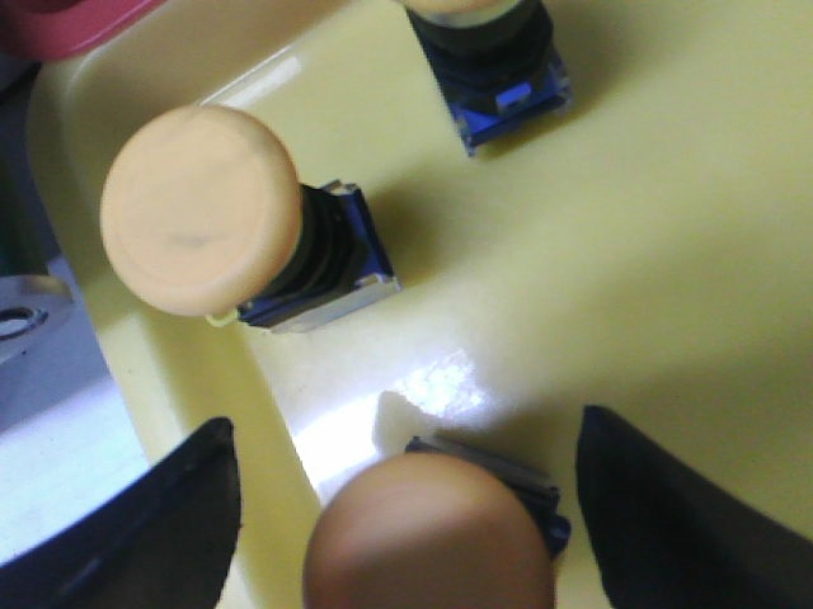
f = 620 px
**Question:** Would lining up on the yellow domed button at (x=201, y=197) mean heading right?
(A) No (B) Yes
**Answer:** A

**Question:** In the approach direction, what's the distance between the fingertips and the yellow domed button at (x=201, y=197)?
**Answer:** 0.4 in

